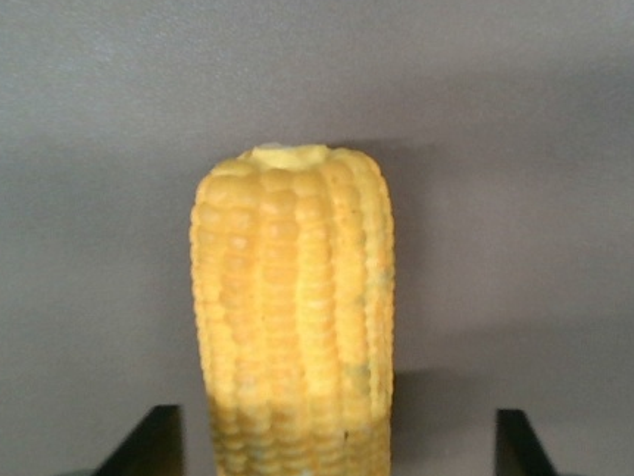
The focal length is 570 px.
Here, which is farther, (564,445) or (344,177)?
(564,445)

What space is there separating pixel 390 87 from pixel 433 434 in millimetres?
110

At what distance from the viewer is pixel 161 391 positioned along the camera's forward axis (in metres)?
0.192

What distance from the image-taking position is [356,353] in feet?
0.439

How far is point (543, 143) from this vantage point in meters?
0.152

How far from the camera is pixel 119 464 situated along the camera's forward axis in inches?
5.03

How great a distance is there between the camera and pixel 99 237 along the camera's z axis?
0.589 feet

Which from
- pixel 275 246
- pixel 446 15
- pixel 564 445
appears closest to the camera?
pixel 275 246

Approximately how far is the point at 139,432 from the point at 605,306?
0.433ft

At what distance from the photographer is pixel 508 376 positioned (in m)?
0.173

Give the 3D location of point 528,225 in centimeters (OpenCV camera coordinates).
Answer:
(6.1, -0.4, 15.9)

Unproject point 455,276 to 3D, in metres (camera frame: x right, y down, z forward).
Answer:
(0.041, 0.012, 0.167)

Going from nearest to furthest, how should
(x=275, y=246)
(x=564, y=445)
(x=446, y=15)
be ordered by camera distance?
1. (x=275, y=246)
2. (x=446, y=15)
3. (x=564, y=445)

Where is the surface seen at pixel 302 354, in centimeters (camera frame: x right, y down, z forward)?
(-0.3, 2.6, 13.0)

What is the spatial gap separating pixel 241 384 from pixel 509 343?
8.4 cm

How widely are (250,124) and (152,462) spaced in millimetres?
90

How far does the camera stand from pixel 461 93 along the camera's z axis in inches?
5.99

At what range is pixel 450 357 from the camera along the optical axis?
17.4cm

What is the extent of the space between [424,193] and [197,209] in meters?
0.065

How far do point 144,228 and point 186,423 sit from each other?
6.7 centimetres

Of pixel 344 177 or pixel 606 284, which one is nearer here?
pixel 344 177

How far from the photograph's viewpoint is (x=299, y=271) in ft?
0.407

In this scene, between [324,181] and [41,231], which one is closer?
[324,181]
